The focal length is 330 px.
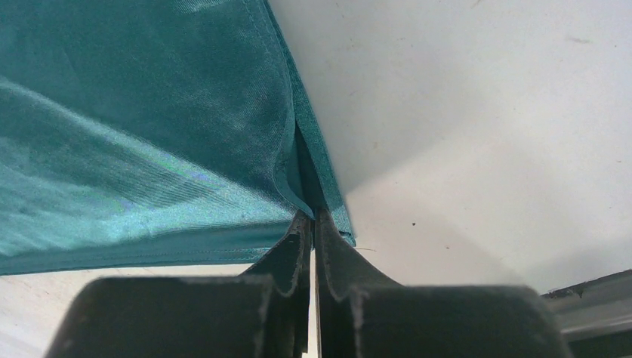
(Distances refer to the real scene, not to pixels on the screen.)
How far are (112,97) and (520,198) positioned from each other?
0.176m

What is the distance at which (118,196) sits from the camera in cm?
18.4

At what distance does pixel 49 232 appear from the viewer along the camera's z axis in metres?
0.230

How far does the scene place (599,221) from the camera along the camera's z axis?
126 mm

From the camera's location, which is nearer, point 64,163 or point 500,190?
point 500,190

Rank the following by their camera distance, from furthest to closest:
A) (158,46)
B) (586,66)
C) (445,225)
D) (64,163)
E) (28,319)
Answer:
(28,319) > (64,163) > (445,225) > (158,46) > (586,66)

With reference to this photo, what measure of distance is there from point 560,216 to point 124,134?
0.192 m

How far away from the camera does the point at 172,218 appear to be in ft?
0.611

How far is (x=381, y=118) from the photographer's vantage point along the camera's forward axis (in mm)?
119

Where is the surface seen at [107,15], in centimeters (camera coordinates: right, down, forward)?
(-7.7, -6.0, 11.9)

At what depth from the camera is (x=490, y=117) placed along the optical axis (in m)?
0.110

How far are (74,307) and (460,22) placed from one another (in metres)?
0.108

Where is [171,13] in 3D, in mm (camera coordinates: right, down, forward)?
(-51, -58, 113)

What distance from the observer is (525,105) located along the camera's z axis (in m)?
0.104

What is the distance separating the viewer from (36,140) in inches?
6.66

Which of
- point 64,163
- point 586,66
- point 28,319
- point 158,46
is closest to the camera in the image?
point 586,66

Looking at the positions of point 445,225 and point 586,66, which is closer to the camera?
point 586,66

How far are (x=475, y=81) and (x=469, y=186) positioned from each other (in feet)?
0.143

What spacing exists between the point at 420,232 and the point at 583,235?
6.4cm

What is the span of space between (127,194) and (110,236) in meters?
0.054

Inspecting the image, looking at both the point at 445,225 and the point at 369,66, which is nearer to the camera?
the point at 369,66

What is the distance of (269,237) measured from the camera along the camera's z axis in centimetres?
17.3

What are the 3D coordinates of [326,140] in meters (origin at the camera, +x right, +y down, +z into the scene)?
(0.004, -0.015, 0.130)
